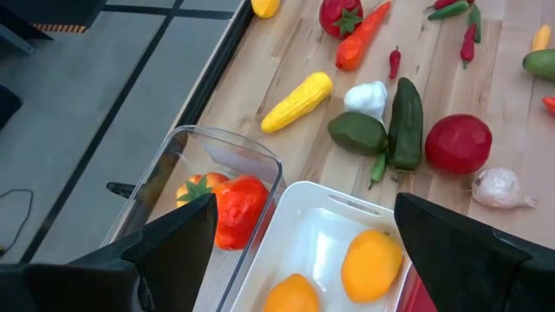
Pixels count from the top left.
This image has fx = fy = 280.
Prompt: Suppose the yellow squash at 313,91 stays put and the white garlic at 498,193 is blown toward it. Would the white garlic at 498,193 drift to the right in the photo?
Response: no

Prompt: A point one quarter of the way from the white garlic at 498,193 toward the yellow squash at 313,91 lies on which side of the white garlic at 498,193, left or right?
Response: left

